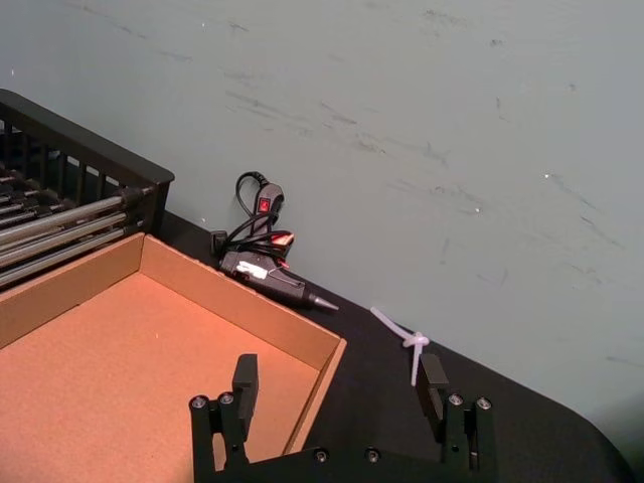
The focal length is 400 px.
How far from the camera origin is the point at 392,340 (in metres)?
0.405

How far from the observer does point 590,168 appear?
0.323 m

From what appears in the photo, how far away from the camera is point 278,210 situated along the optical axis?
0.412 meters

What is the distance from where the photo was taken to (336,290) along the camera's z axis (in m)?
0.441

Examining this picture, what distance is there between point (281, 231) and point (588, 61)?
0.293 meters

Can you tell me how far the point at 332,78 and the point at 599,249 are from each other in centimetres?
28.1

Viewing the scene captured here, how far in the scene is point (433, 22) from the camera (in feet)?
1.053

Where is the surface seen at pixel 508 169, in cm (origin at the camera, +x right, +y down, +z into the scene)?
(16.0, -6.8, 34.2)

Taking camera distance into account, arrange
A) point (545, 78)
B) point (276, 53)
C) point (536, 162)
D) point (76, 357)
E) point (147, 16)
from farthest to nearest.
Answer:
point (147, 16) > point (276, 53) > point (536, 162) > point (545, 78) > point (76, 357)

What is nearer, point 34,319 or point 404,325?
point 34,319

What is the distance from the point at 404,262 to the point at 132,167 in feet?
0.880

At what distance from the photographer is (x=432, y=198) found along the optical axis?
372mm

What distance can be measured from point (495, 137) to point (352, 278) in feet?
0.641

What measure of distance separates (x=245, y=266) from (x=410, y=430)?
20.5 centimetres

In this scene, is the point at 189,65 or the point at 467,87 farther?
the point at 189,65

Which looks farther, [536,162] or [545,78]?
[536,162]

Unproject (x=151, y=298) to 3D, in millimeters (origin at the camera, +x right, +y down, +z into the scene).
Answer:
(-147, 43, 335)

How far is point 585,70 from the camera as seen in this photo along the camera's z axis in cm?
30.0

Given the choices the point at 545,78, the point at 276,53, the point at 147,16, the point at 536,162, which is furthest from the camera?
the point at 147,16

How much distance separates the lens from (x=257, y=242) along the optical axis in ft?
1.265

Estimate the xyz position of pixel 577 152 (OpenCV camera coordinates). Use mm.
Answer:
(207, -78, 322)

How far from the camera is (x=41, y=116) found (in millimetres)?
366

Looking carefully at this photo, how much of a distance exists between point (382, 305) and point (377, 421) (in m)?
0.143
